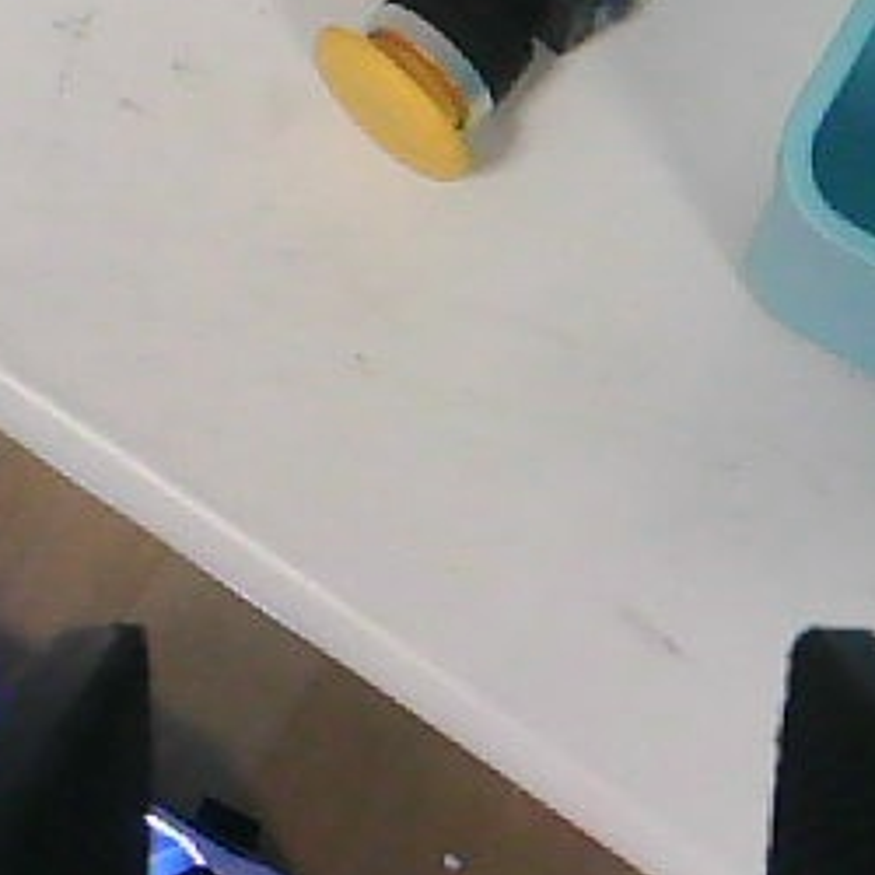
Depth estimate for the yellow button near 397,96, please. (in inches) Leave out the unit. 12.3
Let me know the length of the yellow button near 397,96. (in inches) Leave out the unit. 1.4
